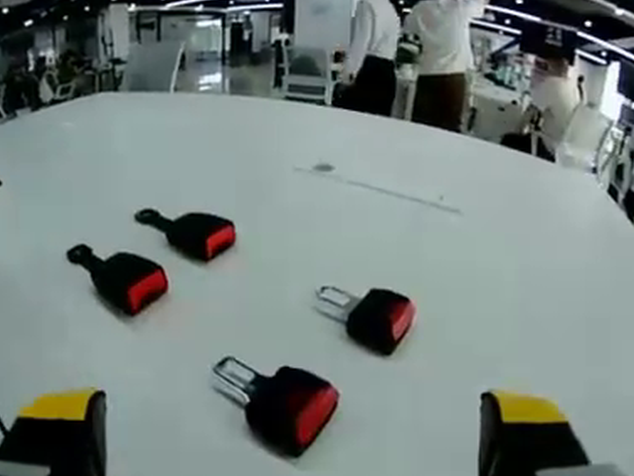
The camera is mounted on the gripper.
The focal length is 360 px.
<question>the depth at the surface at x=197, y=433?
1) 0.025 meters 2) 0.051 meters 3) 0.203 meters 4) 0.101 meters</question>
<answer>3</answer>
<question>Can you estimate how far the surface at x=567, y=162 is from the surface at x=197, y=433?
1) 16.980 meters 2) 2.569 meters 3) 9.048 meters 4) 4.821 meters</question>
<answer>2</answer>
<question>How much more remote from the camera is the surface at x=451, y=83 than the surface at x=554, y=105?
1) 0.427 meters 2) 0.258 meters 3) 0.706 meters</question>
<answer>1</answer>
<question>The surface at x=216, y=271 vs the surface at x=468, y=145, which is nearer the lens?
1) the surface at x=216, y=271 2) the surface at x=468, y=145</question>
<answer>1</answer>
